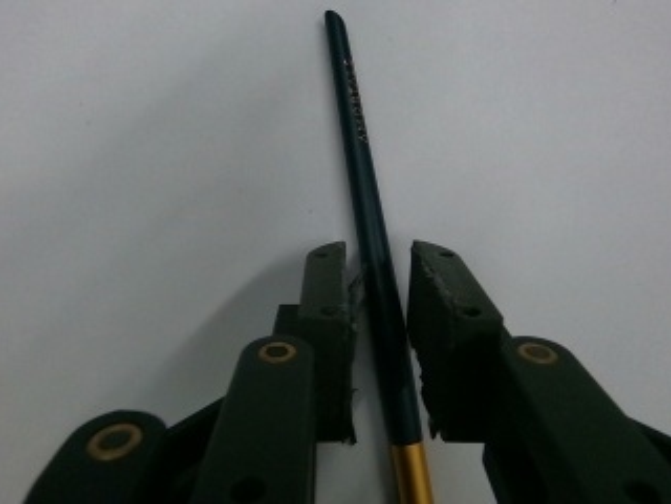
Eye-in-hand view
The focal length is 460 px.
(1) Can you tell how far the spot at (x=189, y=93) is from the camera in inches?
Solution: 4.6 inches
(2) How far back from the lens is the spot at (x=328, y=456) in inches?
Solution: 4.1 inches
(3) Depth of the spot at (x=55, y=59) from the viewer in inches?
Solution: 4.6 inches
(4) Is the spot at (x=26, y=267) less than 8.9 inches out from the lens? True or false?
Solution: True
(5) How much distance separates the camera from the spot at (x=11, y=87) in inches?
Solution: 4.5 inches
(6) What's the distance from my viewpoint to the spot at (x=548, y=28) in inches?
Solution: 4.9 inches
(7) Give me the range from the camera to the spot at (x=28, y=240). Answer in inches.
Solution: 4.3 inches
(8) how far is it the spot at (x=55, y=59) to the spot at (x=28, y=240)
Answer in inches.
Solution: 1.9 inches
